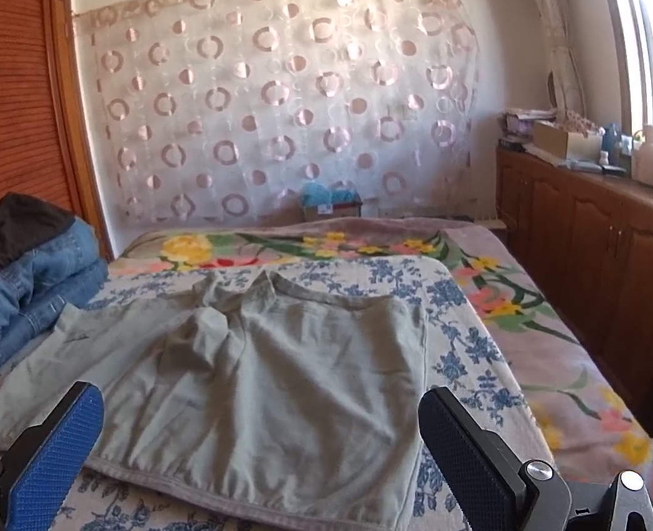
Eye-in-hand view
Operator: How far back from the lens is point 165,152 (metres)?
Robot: Approximately 2.042 m.
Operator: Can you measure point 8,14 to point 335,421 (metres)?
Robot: ~1.459 m
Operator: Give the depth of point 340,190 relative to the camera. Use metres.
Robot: Estimated at 2.113 m.
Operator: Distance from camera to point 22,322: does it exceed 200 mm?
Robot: Yes
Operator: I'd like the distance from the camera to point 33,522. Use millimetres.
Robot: 50 mm or so.
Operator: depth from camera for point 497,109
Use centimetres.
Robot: I'd say 194.6 cm.
